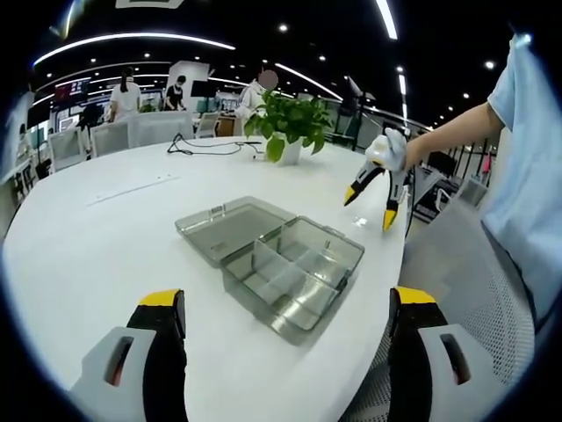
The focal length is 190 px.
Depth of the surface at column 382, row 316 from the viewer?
19.1 centimeters
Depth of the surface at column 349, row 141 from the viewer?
203.4 centimeters
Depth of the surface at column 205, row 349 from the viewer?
12.8 centimeters
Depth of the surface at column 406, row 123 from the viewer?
419.0 centimeters
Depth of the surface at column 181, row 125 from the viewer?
96.9 centimeters
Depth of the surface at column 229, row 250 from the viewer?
22.3 centimeters
